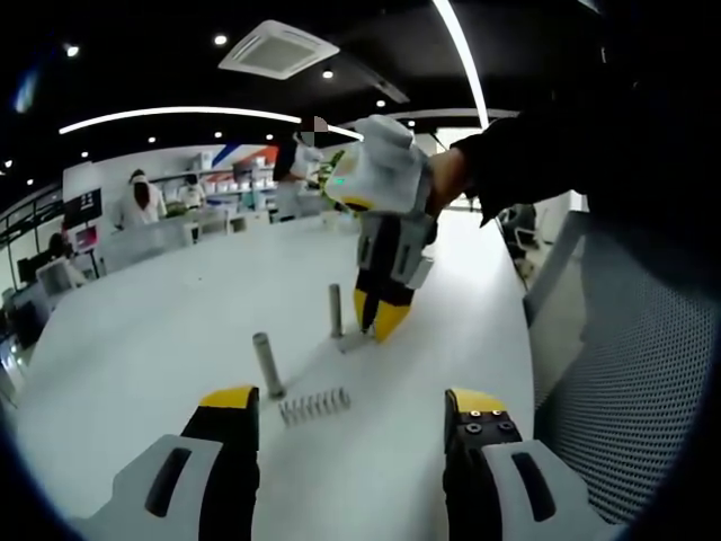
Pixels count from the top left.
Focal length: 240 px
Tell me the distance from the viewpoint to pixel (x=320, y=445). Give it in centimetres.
Maybe 12.9 centimetres.

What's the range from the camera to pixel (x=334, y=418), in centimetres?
It's 15.2 centimetres away.

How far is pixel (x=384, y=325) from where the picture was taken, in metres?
Approximately 0.228 metres.

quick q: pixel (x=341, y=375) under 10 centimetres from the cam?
No.

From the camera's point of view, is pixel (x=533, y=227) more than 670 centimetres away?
No.

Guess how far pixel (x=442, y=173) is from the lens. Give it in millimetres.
Looks like 198 millimetres.

